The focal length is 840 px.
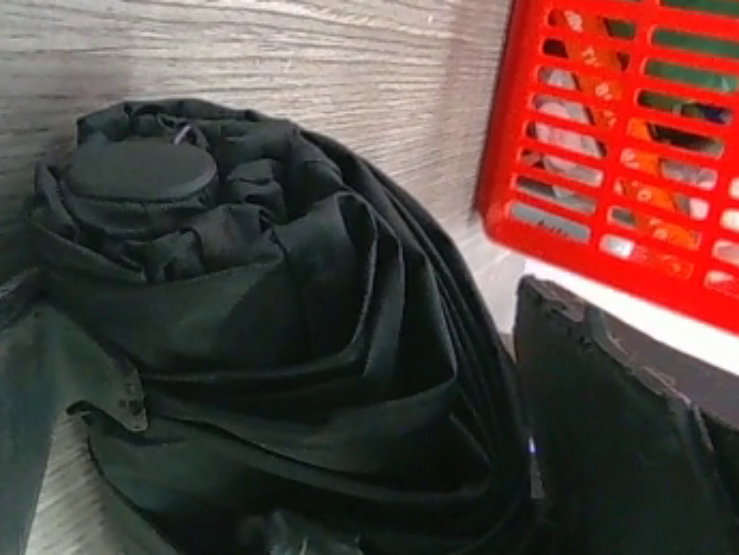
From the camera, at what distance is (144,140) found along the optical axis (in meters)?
0.131

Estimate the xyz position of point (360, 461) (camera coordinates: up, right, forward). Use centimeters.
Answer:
(-2.5, -0.1, 12.0)

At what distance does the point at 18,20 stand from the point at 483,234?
39.3 cm

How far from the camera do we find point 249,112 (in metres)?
0.142

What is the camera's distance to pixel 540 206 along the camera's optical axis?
0.435 meters

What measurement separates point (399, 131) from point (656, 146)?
0.154 m

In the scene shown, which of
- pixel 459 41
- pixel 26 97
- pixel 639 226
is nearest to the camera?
pixel 26 97

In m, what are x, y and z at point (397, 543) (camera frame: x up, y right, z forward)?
(-0.037, 0.004, 0.123)

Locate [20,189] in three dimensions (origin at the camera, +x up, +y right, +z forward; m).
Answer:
(0.015, -0.058, 0.136)

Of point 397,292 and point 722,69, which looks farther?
point 722,69

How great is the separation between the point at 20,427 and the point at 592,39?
0.355 metres

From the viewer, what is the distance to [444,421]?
0.120m

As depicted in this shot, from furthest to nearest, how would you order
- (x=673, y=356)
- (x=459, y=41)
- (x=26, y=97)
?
(x=459, y=41) → (x=26, y=97) → (x=673, y=356)

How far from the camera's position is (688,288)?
41.5 cm

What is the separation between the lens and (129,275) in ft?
0.378

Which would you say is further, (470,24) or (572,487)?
(470,24)

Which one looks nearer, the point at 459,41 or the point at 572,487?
the point at 572,487

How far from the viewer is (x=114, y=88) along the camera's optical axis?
0.151 metres

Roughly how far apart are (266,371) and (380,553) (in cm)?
3.1

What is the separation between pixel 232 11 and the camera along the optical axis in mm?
181

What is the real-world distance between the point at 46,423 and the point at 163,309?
38 millimetres

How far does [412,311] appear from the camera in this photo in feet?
0.411

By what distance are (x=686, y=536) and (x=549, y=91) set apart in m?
0.354
